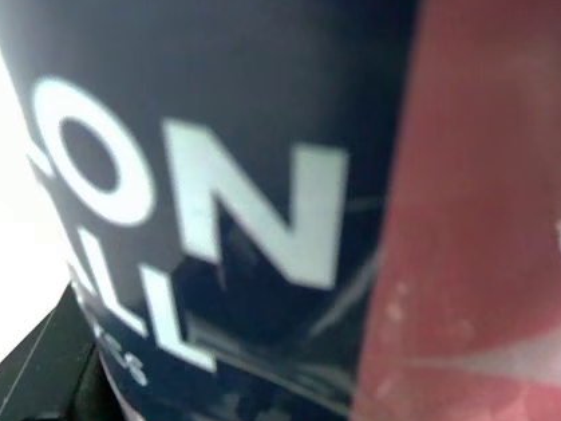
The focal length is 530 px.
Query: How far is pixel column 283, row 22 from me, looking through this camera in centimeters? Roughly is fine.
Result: Approximately 3cm
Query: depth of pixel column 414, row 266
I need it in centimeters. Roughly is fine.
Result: Approximately 4cm
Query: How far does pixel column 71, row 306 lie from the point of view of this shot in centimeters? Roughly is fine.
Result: Approximately 7cm
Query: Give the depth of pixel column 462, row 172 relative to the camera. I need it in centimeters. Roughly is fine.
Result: Approximately 4cm
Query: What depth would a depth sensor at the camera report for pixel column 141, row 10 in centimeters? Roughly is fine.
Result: Approximately 4cm
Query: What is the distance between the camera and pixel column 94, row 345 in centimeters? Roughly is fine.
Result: Approximately 7cm
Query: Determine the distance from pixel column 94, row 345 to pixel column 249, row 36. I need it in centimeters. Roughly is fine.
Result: Approximately 5cm
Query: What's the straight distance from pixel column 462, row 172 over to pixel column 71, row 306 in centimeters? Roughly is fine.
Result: Approximately 6cm
